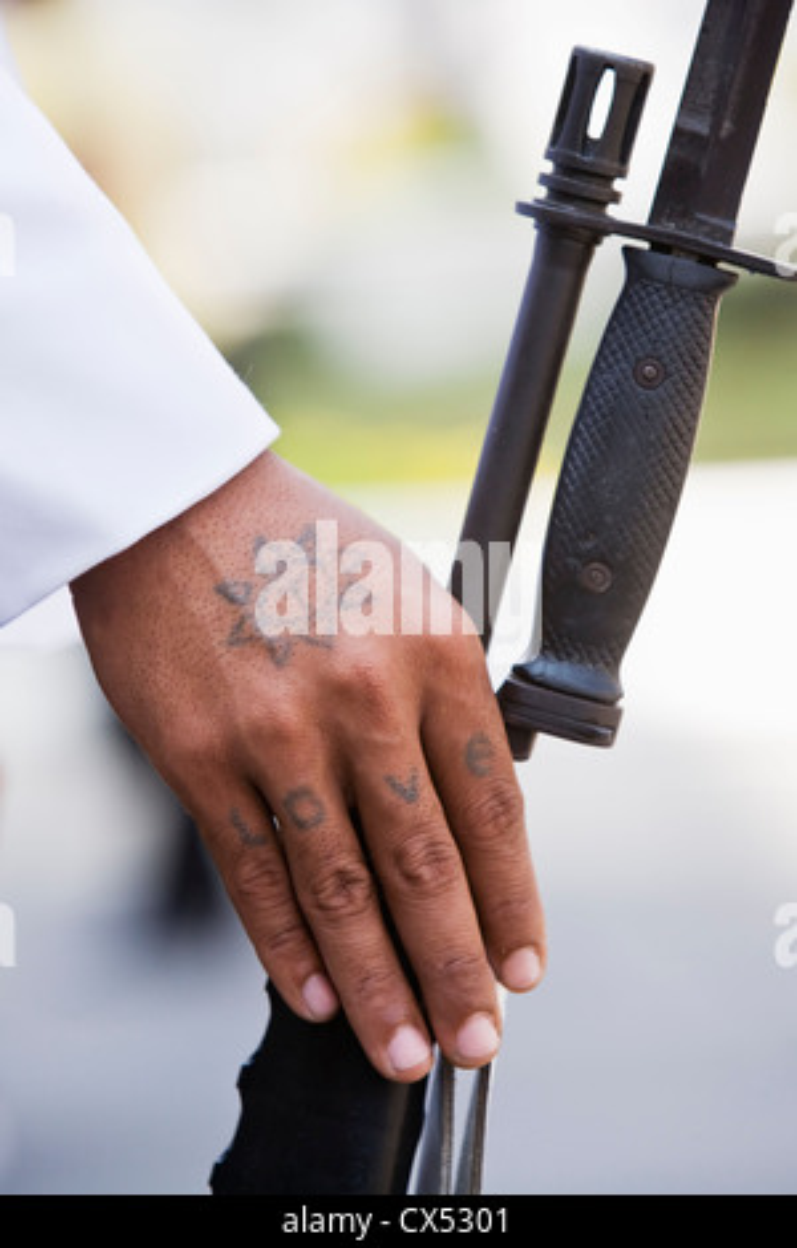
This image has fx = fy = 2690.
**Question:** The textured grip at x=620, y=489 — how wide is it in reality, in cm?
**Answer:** 2.9 centimetres

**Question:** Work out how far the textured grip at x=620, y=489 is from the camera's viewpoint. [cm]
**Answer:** 66.3 centimetres

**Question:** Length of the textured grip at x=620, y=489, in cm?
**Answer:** 12.0 centimetres

